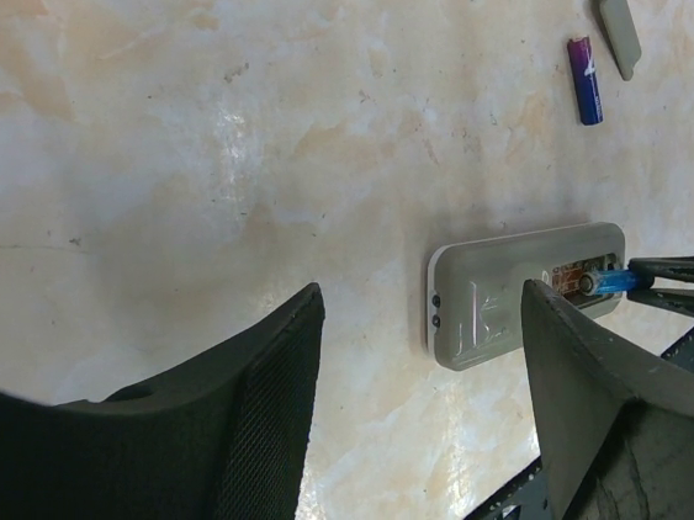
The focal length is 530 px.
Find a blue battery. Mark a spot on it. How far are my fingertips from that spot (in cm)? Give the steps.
Where the fingertips would meet: pixel (426, 293), depth ≈ 14.9 cm
Blue battery: pixel (579, 48), depth ≈ 25.7 cm
Forward = object depth - fingertip depth = 25.7 - 14.9 = 10.8 cm
Right of the fingertips ≈ 7.4 cm
Down from the fingertips ≈ -10.4 cm
Straight-line distance = √(forward² + right² + down²) = √(10.8² + 7.4² + (-10.4)²) = 16.7 cm
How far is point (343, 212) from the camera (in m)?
0.183
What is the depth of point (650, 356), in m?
0.095
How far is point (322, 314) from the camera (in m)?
0.140
